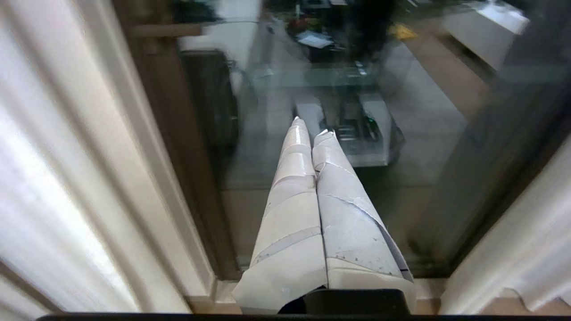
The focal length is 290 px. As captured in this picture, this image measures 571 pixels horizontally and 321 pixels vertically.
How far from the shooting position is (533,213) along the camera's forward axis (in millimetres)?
681

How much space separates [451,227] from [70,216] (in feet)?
3.434

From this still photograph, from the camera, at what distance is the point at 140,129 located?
20.26 inches

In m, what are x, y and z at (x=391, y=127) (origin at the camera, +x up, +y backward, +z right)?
(0.094, -0.680, 0.245)

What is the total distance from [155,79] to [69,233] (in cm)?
30.3

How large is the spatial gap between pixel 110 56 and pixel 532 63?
758mm

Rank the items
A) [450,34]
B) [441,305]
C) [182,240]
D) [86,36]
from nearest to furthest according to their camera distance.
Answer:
[86,36] → [450,34] → [182,240] → [441,305]

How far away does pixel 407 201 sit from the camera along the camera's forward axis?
2.887 ft

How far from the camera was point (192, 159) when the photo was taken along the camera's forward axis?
681 millimetres

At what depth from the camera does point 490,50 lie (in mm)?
552

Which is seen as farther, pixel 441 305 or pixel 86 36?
pixel 441 305

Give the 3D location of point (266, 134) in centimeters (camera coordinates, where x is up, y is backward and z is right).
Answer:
(7.5, -66.3, -4.7)

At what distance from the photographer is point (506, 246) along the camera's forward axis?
2.546 feet

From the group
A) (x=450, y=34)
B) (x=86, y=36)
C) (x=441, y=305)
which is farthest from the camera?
(x=441, y=305)

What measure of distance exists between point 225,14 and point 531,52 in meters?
0.574

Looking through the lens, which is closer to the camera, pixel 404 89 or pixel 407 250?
pixel 404 89

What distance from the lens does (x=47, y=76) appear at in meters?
0.403

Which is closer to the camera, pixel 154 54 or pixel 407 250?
pixel 154 54

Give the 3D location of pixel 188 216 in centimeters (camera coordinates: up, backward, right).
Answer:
(-12.8, -75.5, -25.9)

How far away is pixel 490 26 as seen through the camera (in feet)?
1.708

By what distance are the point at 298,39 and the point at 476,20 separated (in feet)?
1.060

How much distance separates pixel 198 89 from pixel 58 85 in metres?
0.219

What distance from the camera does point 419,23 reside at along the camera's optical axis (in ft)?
1.685
